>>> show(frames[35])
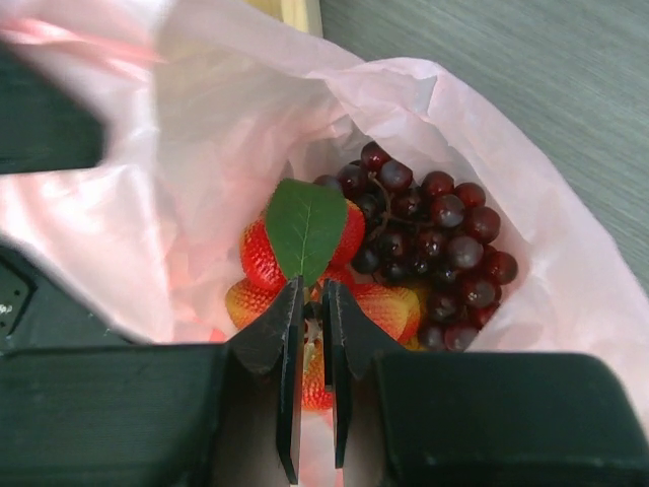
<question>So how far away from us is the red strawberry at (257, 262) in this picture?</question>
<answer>18cm</answer>
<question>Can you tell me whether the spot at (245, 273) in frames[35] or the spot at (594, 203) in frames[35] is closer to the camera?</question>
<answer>the spot at (245, 273) in frames[35]</answer>
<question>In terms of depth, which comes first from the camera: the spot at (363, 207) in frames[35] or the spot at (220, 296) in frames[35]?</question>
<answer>the spot at (220, 296) in frames[35]</answer>
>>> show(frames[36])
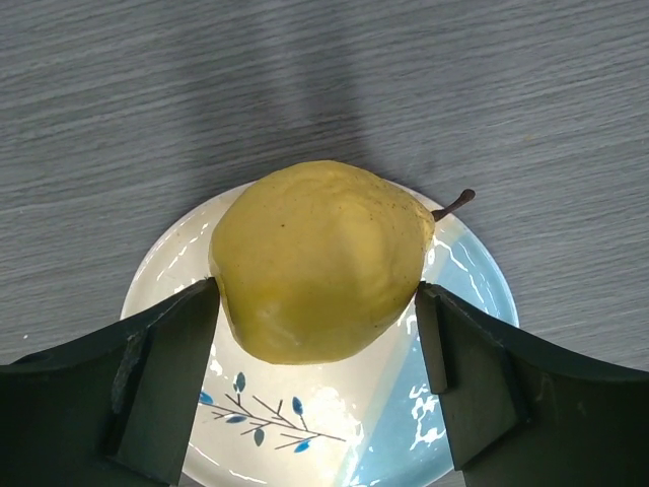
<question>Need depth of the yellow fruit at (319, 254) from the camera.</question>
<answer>12cm</answer>
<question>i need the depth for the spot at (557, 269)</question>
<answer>21cm</answer>
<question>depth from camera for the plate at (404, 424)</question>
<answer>23cm</answer>
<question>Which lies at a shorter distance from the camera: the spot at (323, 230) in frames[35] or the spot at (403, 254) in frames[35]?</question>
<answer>the spot at (323, 230) in frames[35]</answer>
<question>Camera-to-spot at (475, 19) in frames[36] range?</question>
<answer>17cm</answer>
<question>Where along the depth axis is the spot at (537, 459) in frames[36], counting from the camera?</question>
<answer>7cm</answer>
